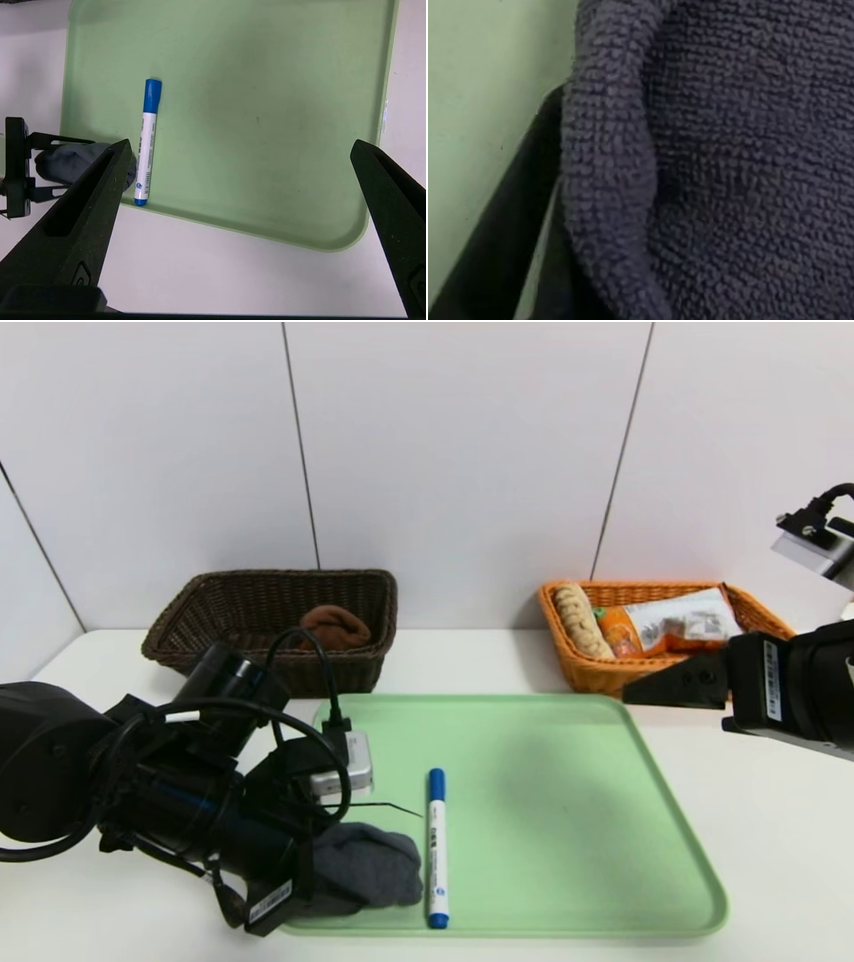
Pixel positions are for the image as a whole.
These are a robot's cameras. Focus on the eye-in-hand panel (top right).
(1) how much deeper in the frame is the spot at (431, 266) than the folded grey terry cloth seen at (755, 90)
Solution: ~4.7 cm
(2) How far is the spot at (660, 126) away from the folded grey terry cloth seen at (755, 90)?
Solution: ~1.3 cm
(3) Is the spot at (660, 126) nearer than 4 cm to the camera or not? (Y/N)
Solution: N
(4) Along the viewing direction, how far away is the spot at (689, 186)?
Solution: ~9.3 cm
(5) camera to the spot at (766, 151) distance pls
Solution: ~9.2 cm
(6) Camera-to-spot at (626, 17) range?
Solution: ~8.5 cm
